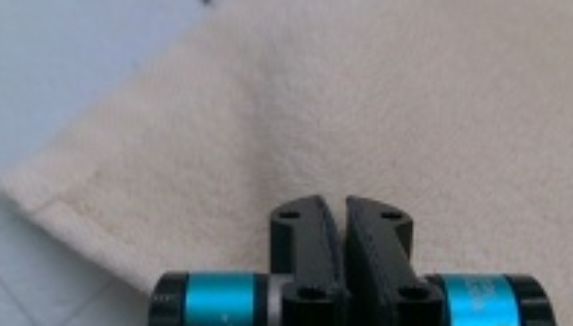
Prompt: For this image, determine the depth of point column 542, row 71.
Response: 15.5 centimetres.

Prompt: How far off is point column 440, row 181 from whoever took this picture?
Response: 12.3 centimetres.

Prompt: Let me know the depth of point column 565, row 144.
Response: 14.4 centimetres.

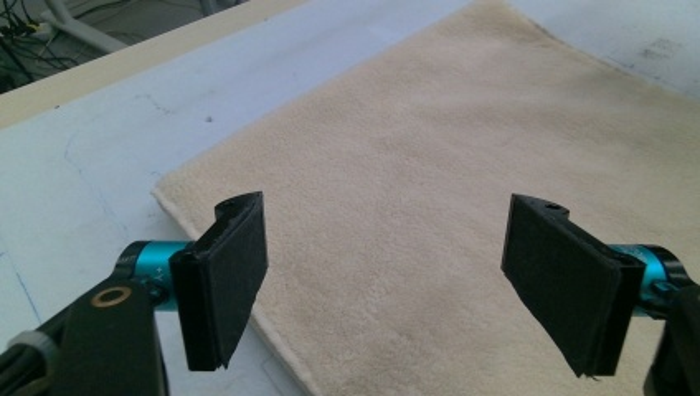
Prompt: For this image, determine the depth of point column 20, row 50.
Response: 130.6 centimetres.

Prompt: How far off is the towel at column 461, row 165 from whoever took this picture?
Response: 24.5 centimetres.

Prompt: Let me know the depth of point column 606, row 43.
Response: 35.1 centimetres.

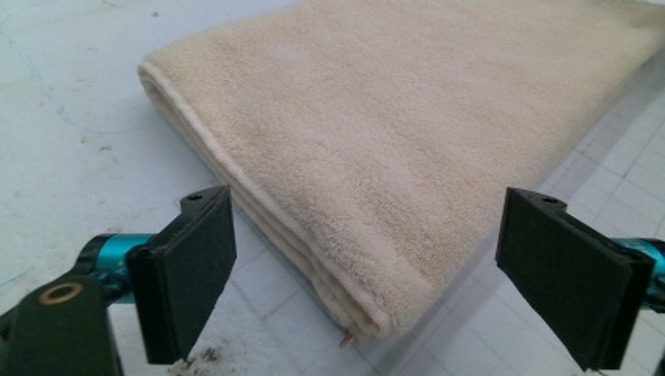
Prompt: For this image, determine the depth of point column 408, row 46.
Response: 21.7 centimetres.

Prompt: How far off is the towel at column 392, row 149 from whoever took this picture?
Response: 15.8 centimetres.

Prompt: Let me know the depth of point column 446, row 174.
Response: 15.1 centimetres.

